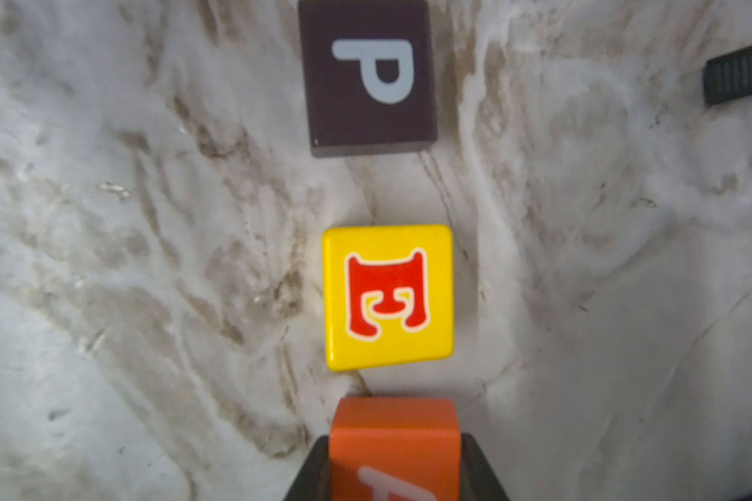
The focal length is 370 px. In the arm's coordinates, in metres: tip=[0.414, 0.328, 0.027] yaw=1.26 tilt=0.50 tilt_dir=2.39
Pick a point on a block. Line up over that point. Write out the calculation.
Block: at (386, 267)
Spot straight below the gripper: (398, 455)
Gap right in the image ≈ -0.005 m
Gap up in the image ≈ 0.047 m
Image right, in the arm's axes = (cos(yaw), sin(yaw)) = (cos(1.26), sin(1.26)) = (0.306, 0.952)
Image up, in the arm's axes = (-sin(yaw), cos(yaw)) = (-0.952, 0.306)
Move = gap right * image right + gap up * image up = -0.005 * (0.306, 0.952) + 0.047 * (-0.952, 0.306) = (-0.046, 0.010) m
New position = tip + move = (0.414, 0.328) + (-0.046, 0.010) = (0.368, 0.338) m
Distance to move = sqrt((-0.046)^2 + 0.010^2) = 0.047 m
Already lined up (within 0.02 m)? 0.047 >= 0.02, so no
